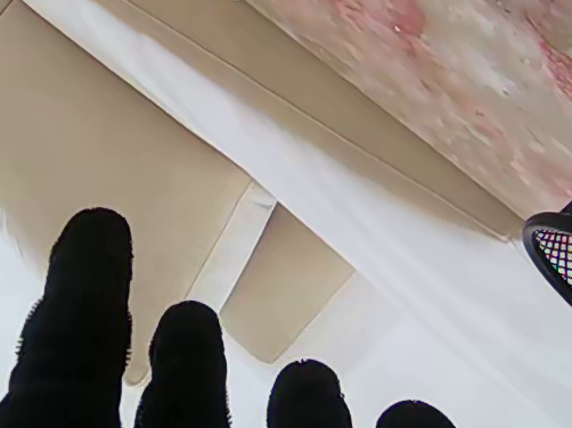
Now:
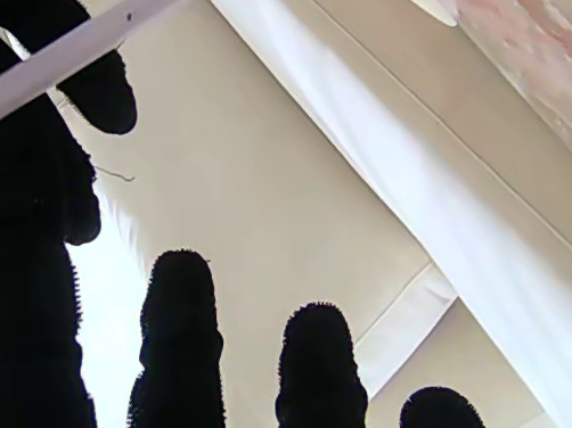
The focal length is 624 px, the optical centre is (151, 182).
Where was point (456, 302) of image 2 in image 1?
[277, 206]
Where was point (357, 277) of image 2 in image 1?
[198, 204]
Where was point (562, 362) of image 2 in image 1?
[361, 229]
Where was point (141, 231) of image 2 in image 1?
[10, 218]
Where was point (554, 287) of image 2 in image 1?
[344, 175]
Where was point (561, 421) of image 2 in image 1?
[370, 275]
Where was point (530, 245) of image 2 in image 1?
[321, 148]
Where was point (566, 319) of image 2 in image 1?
[357, 196]
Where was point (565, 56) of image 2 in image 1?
out of view
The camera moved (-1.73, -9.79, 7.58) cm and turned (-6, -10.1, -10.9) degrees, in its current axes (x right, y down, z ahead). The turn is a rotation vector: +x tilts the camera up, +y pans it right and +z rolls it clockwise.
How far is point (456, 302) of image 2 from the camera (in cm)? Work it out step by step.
In image 1: (277, 206)
Lens distortion: small
Without the rotation = (277, 206) rotated by (6, 10.1, 10.9) degrees = (395, 176)
Disparity in y = 176 - 302 = -126 px
Pixels from centre = 176 - 182 = -6 px
Depth = (focal length * move down - pixels from centre * move ahead) / disparity = (624 * (-9.79) - (-6) * 7.58) / (-126) = (-6108.96 - (-45.48)) / (-126) = -6063.48 / (-126) = 48.1 cm
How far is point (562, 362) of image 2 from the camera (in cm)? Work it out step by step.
In image 1: (361, 229)
Lens distortion: small
Without the rotation = (361, 229) rotated by (6, 10.1, 10.9) degrees = (483, 218)
Disparity in y = 218 - 362 = -144 px
Pixels from centre = 218 - 182 = 36 px
Depth = (focal length * move down - pixels from centre * move ahead) / disparity = (624 * (-9.79) - 36 * 7.58) / (-144) = (-6108.96 - 272.88) / (-144) = -6381.84 / (-144) = 44.3 cm
